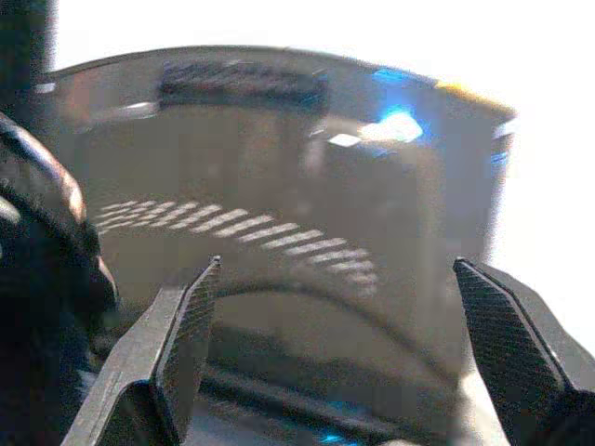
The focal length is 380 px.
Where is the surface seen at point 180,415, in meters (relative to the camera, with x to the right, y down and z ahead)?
(-0.024, 0.040, 0.076)

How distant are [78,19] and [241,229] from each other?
40.8 centimetres

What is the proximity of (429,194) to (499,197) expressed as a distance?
4.9 cm

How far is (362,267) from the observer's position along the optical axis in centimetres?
26.9

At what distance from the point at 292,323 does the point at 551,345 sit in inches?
9.17

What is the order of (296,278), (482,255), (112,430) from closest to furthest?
(112,430)
(482,255)
(296,278)

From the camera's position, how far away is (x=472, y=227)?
0.788ft

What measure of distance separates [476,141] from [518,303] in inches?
6.99

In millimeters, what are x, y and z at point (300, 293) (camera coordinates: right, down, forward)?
(1, 57, 288)

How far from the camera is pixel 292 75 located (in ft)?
0.870

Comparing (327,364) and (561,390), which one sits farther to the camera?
(327,364)

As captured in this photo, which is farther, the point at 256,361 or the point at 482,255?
the point at 256,361

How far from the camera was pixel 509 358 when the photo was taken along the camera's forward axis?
82mm

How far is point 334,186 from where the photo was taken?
26.8 centimetres

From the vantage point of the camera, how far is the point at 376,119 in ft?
0.831

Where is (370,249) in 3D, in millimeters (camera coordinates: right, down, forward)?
(50, 22, 266)

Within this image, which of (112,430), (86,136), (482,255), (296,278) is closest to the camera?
(112,430)

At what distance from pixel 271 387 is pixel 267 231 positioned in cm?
12.1

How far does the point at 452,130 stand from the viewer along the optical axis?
238 mm

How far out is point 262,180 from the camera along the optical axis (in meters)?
0.286

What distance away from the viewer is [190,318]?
0.084 meters

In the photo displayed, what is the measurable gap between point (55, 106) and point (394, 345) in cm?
37.6

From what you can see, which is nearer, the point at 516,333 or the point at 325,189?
the point at 516,333
